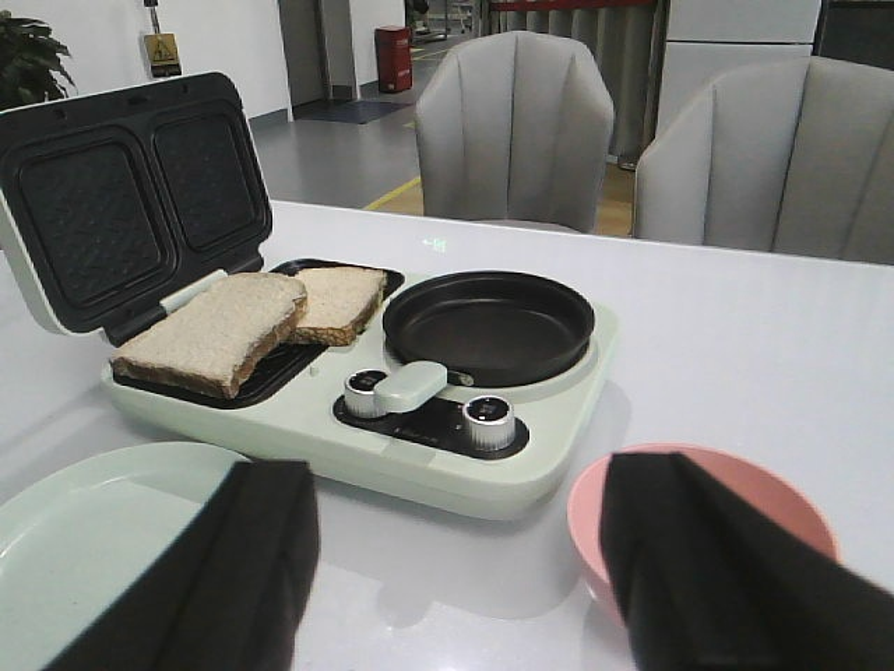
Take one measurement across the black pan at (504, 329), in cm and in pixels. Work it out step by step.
Physical size ≈ 15.6 cm
Edges: (384, 329), (591, 329)
Size in the image = 591 − 384 = 207 px
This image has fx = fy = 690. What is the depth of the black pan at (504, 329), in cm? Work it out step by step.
Distance from the camera = focal length × physical size / size in the image = 690 × 15.6 / 207 = 52.0 cm
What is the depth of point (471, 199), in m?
1.833
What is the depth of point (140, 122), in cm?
55.9
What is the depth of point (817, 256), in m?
1.190
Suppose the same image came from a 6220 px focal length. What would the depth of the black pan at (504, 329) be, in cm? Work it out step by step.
Distance from the camera = focal length × physical size / size in the image = 6220 × 15.6 / 207 = 468.8 cm
